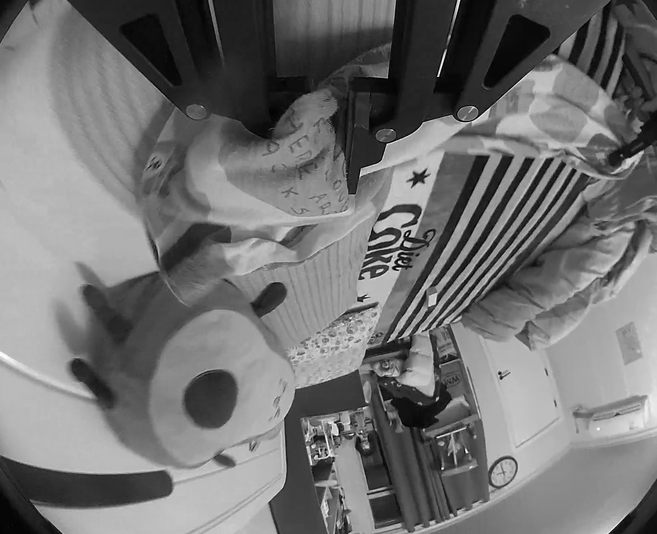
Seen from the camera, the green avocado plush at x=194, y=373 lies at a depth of 10.2 in.
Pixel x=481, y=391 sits 94.7 in from the camera.
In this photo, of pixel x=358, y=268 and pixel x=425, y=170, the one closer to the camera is pixel x=425, y=170.
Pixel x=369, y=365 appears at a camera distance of 70.3 in.
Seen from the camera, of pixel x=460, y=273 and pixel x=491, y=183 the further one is pixel x=460, y=273.
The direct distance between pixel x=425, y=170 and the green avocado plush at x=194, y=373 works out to 16.2 in.
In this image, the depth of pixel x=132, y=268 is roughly 9.1 in.
